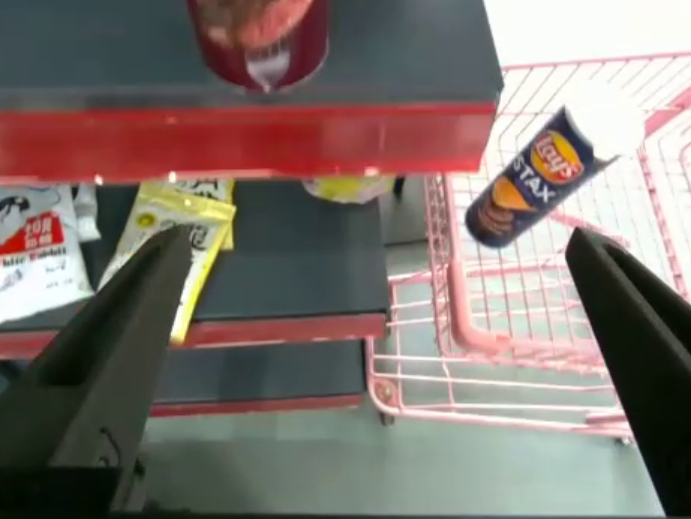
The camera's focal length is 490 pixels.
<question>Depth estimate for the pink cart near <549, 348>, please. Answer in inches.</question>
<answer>I'd say 17.0 inches.</answer>
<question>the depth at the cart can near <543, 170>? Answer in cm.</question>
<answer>Approximately 45.6 centimeters.</answer>
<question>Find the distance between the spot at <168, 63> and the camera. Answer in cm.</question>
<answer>24.1 centimeters or so.</answer>
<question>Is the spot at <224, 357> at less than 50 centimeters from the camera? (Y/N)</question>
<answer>N.</answer>
